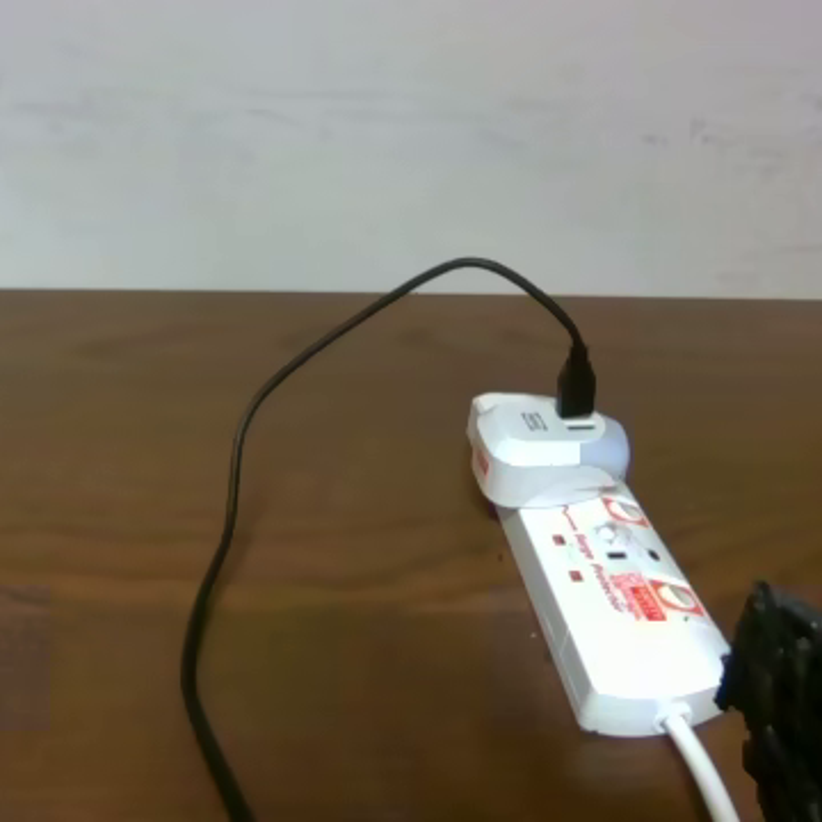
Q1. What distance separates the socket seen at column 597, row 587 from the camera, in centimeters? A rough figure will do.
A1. 30 centimeters.

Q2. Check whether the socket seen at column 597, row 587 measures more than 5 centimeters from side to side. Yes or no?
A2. Yes.

